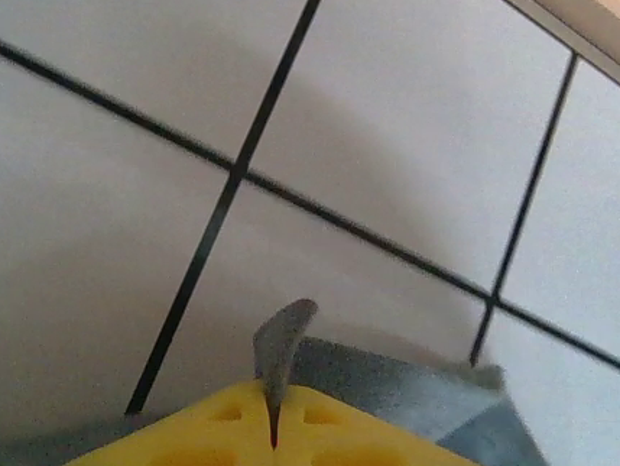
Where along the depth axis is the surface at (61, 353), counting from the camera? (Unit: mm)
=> 143mm
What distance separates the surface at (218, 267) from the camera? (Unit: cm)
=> 16.1cm
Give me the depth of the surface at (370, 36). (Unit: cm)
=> 18.1cm
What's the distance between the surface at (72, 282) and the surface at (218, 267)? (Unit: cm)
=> 3.9cm
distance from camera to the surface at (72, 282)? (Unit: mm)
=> 144mm
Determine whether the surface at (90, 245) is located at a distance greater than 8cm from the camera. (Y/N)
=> Y
